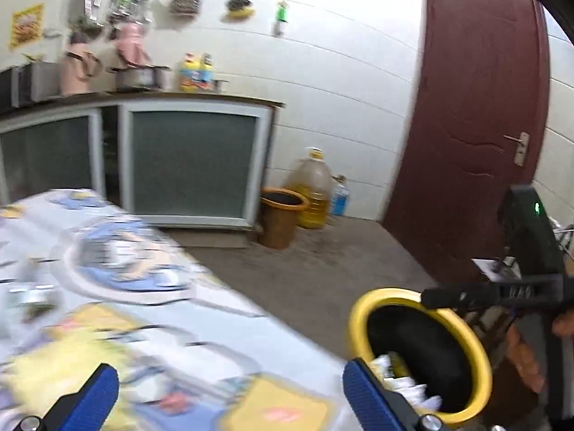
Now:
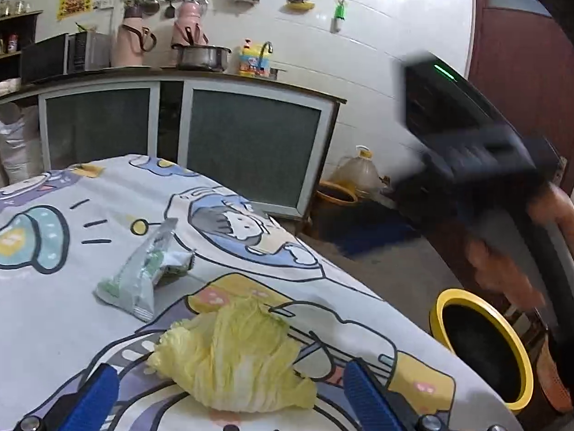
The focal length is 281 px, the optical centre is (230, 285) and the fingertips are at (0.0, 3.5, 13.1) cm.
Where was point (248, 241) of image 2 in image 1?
[116, 269]
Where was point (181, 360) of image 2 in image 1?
[16, 384]
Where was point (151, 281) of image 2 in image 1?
[20, 316]
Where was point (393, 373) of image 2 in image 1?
[246, 397]
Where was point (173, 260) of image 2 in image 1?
[36, 297]
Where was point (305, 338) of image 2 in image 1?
[136, 363]
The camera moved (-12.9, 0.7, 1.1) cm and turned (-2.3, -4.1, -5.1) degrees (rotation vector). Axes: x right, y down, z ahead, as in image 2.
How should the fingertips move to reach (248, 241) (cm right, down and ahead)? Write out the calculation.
In image 1: (116, 269)
Lens distortion: small
Corrected for the turn = (116, 269) rotated by (2.3, 4.1, 5.1) degrees = (141, 249)
Shift in x = 141 - 248 = -107 px
Pixels from centre = 141 - 230 = -89 px
Depth = (focal length * move right - pixels from centre * move ahead) / shift = (281 * (-12.9) - (-89) * 1.1) / (-107) = (-3624.9 - (-97.9)) / (-107) = -3527 / (-107) = 33.0 cm
Right of the camera = (x - centre x) * depth / focal length = (248 - 230) * 33.0 / 281 = 2.1 cm
Down from the camera = (y - centre y) * depth / focal length = (241 - 285) * 33.0 / 281 = -5.2 cm
Offset = (right, down, depth) - fingertips = (2.1, -5.2, 33.0) - (0.0, 3.5, 13.1) = (2.1, -8.7, 19.9) cm
Between the fingers? no
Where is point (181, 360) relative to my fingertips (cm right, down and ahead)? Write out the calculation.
In image 1: (16, 384)
Lens distortion: too large to triangulate
Depth: about 16.8 cm
Right of the camera = (x - centre x) * depth / focal length = (181 - 230) * 16.8 / 281 = -2.9 cm
Down from the camera = (y - centre y) * depth / focal length = (360 - 285) * 16.8 / 281 = 4.5 cm
Offset = (right, down, depth) - fingertips = (-2.9, 4.5, 16.8) - (0.0, 3.5, 13.1) = (-2.9, 1.0, 3.7) cm
Between the fingers? no
